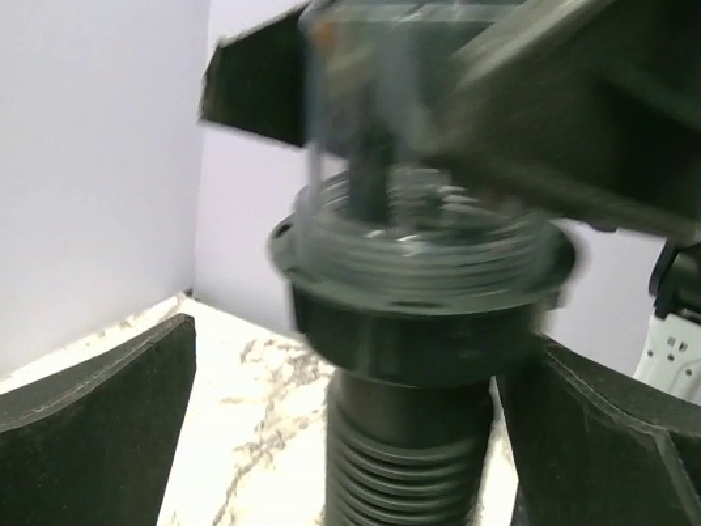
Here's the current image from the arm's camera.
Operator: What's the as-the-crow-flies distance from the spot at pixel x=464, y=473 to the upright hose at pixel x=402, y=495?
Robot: 14 millimeters.
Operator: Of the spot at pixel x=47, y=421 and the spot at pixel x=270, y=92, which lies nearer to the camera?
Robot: The spot at pixel x=47, y=421.
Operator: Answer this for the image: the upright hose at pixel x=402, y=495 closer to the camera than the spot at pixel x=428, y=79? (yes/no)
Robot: No.
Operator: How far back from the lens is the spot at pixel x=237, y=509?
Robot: 593 millimeters.
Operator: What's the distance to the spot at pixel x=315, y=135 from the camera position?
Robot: 92 millimeters.
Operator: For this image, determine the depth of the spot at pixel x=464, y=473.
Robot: 106 millimeters.
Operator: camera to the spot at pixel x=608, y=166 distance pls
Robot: 87 millimeters.
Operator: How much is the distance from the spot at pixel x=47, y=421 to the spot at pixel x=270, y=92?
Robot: 73 millimeters.
